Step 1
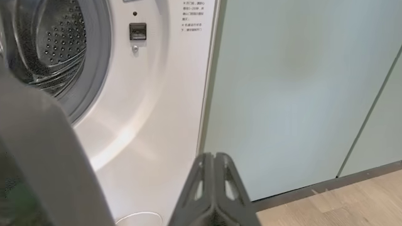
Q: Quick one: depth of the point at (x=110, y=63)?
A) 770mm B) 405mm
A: B)
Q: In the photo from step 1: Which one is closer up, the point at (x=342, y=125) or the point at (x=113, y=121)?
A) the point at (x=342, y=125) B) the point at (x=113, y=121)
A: B)
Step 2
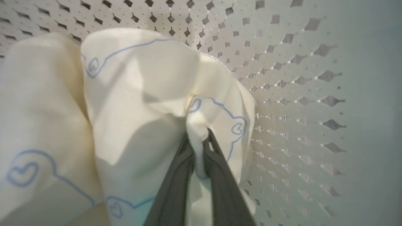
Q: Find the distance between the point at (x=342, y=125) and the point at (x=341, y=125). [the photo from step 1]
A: 2mm
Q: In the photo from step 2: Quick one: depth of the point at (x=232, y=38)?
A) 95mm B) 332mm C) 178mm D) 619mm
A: C)
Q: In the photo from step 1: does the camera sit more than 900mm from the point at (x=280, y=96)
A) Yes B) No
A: B)
